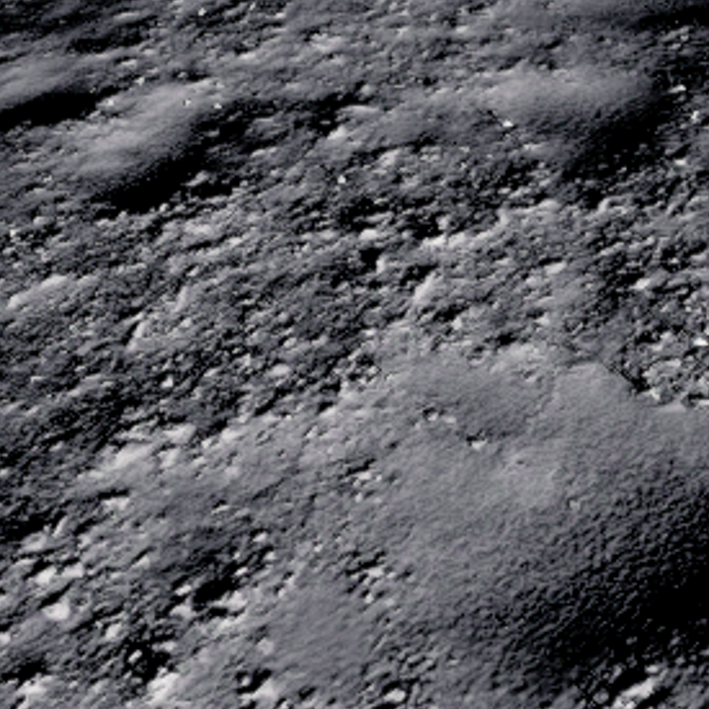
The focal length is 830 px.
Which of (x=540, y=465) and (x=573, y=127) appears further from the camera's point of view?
(x=573, y=127)

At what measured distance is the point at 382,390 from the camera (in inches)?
118

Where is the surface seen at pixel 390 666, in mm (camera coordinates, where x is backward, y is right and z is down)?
(-2212, 104, 860)

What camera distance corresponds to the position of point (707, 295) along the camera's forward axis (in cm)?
312

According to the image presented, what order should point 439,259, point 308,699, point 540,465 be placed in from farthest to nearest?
point 439,259 → point 540,465 → point 308,699

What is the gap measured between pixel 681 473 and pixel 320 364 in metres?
1.36

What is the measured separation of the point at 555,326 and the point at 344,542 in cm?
120

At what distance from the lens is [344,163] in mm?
4142

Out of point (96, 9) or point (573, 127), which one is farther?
point (96, 9)

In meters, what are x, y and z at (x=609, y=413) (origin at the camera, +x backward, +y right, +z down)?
(-2.74, 0.89, 0.21)

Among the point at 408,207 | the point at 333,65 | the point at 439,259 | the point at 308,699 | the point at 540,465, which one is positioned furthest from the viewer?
the point at 333,65

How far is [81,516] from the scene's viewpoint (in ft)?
9.09

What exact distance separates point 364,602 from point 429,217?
6.29 feet

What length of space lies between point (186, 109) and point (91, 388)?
2.02m

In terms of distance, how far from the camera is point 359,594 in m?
2.39

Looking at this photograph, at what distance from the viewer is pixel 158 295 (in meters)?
3.57

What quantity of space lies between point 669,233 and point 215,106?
247cm

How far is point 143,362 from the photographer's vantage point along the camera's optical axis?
129 inches

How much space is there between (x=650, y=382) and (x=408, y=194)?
1556 mm

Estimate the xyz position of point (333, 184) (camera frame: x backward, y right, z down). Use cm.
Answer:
(-402, -6, -76)

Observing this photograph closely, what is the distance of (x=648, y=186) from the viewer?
371cm

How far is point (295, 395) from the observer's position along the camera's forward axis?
3034 mm
